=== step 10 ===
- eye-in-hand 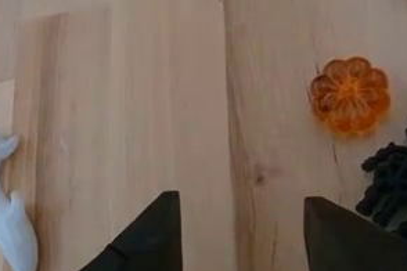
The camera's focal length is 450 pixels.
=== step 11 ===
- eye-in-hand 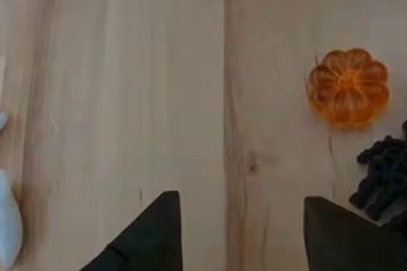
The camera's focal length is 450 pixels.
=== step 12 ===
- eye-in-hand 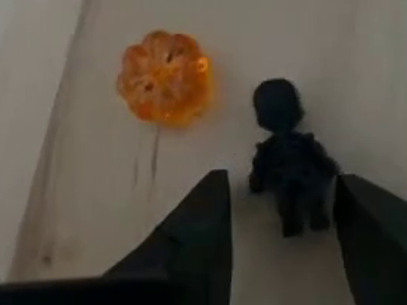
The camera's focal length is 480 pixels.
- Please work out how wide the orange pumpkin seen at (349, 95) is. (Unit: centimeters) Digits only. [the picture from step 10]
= 2.3
